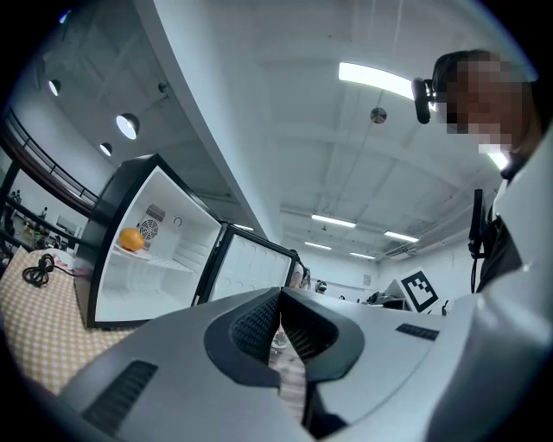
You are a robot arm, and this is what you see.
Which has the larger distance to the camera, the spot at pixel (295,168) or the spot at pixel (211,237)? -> the spot at pixel (295,168)
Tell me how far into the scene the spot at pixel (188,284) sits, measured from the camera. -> roughly 48 centimetres
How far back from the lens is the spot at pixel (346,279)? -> roughly 582 centimetres
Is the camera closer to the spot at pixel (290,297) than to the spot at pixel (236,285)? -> yep
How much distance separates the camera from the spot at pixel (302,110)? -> roughly 197 centimetres
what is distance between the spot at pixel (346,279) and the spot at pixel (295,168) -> roughly 581 centimetres
